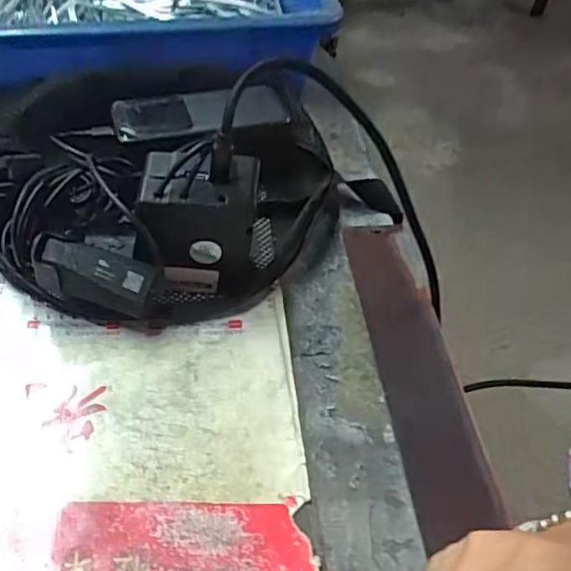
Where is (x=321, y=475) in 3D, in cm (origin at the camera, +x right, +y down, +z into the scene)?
(2.0, 10.9, 32.5)

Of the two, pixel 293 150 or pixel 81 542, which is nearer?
pixel 81 542

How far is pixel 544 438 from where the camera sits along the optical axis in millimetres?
1081

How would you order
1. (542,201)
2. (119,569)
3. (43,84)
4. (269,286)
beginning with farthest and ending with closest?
(542,201), (43,84), (269,286), (119,569)

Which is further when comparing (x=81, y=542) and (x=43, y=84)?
(x=43, y=84)

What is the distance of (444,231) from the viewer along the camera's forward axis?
169.1 cm

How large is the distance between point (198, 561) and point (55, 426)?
11.8 centimetres

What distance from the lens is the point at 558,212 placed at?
1.807m

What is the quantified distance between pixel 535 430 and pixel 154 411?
0.919 meters

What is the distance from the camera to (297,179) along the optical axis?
20.17 inches

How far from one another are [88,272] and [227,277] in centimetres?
9.6

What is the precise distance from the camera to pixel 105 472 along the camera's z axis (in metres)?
0.295

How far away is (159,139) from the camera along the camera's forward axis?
0.441 meters

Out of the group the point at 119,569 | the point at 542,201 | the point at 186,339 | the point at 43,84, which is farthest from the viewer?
the point at 542,201

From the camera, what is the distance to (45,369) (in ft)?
1.104

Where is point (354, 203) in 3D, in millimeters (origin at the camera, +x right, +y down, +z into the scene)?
(46, -57, 506)

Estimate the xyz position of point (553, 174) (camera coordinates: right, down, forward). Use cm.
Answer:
(65.6, -24.9, 183.6)

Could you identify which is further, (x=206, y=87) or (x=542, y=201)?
(x=542, y=201)

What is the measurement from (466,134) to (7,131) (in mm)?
1624

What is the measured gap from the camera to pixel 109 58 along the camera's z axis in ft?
1.561

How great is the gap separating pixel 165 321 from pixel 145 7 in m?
0.380

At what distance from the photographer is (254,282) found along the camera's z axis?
0.409 metres
